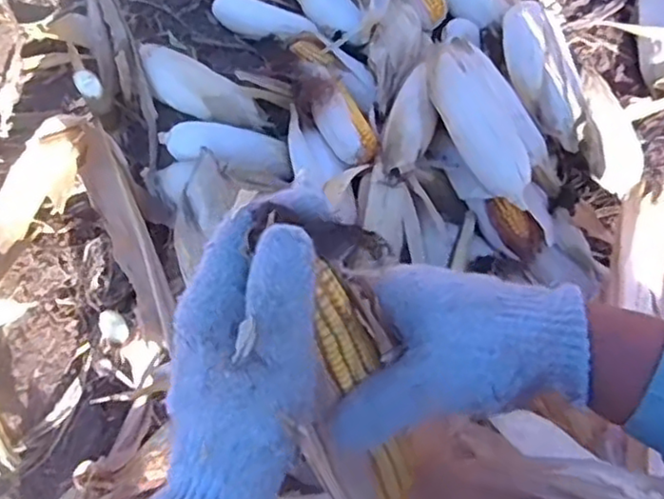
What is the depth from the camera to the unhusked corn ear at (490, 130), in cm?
81.3
